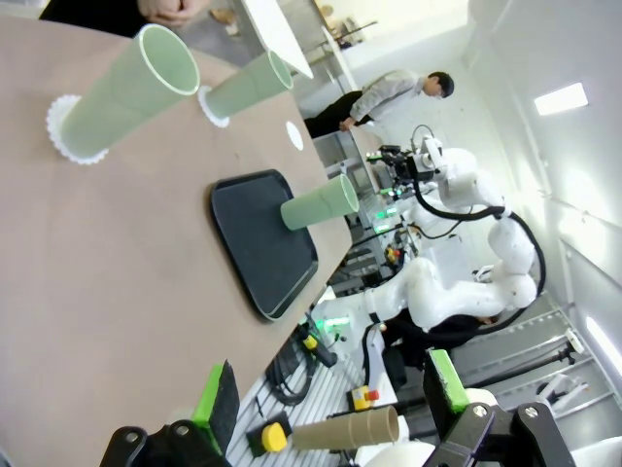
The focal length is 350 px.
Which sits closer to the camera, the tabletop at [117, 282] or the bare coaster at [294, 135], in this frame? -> tabletop
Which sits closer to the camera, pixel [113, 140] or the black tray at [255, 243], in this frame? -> pixel [113, 140]
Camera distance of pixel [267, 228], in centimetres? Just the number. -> 71.8
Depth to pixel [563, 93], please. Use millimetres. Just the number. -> 2353
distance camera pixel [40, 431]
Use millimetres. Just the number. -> 207
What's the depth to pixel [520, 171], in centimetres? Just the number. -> 431.0
